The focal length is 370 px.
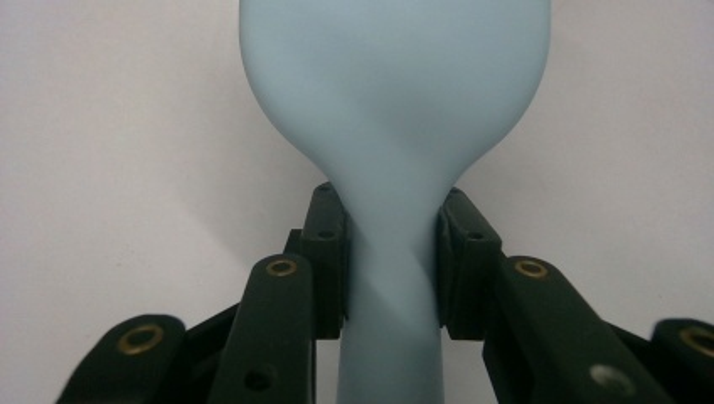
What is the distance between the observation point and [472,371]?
127mm

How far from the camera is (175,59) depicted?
17.8cm

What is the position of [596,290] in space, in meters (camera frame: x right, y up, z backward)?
(0.089, -0.032, -0.134)

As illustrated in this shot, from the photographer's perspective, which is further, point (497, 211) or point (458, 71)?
point (497, 211)

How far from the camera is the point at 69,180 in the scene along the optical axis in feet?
0.519

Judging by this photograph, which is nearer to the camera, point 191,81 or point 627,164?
point 627,164

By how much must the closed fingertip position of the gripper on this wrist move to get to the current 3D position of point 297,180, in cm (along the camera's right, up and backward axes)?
(-3.4, 1.8, -4.2)

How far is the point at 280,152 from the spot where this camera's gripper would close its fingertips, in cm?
6.9

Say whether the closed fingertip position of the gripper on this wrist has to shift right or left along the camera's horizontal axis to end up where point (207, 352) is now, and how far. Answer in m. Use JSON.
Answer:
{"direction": "left", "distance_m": 0.035}

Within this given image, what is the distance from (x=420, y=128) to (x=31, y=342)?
0.164m

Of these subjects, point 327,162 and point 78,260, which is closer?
point 327,162

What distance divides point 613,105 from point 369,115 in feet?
0.467

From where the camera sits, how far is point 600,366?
4.4 cm

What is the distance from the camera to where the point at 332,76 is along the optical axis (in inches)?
2.75

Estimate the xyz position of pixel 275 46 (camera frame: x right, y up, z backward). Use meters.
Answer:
(-0.015, 0.030, -0.069)

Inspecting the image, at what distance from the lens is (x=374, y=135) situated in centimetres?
7.4

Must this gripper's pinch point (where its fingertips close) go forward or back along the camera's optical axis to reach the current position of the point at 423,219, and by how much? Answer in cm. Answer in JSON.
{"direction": "back", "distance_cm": 3.3}

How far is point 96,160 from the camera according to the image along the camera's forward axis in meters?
0.161

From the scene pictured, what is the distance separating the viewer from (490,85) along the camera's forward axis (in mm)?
71

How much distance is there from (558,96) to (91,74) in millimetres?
219

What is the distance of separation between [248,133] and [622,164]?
0.159 metres

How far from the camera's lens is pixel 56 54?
181 mm

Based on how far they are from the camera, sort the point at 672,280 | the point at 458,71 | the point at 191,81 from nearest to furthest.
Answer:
the point at 458,71, the point at 672,280, the point at 191,81

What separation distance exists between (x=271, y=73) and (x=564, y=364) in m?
0.067

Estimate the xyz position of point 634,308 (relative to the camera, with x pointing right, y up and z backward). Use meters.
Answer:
(0.101, -0.038, -0.131)

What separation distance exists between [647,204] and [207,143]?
184 millimetres

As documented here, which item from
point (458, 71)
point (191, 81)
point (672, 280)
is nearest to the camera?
point (458, 71)
